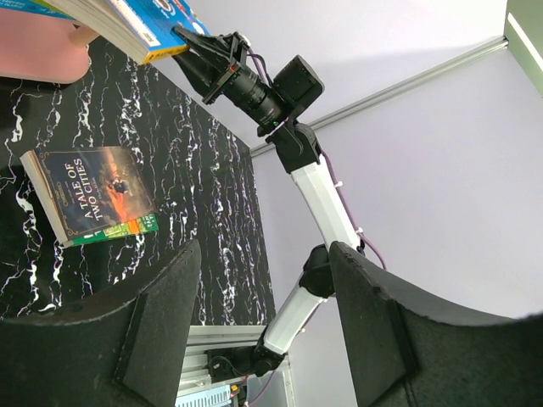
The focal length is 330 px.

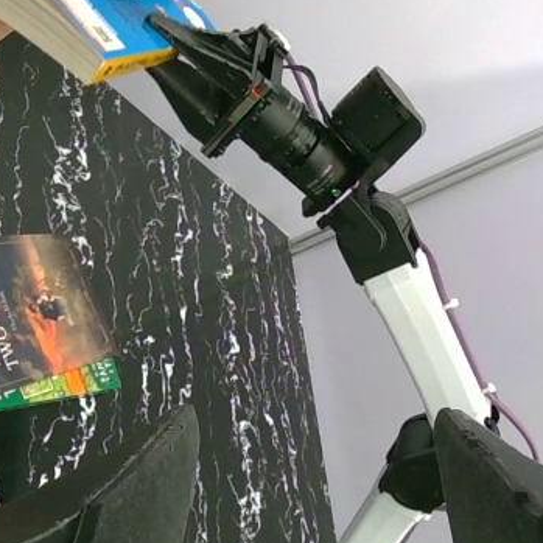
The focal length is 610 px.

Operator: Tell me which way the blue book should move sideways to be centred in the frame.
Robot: Right
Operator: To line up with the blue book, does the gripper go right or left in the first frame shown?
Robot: Left
